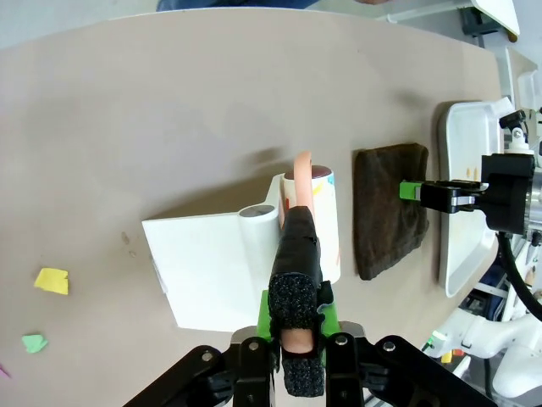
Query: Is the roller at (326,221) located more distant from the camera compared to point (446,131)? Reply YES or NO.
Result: NO
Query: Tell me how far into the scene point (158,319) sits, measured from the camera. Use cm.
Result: 24.5 cm
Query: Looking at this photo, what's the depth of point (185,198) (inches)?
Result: 9.6 in
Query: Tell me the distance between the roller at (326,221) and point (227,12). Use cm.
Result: 20.2 cm
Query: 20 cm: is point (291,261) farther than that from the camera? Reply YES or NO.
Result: NO
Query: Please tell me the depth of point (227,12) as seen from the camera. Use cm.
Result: 23.0 cm
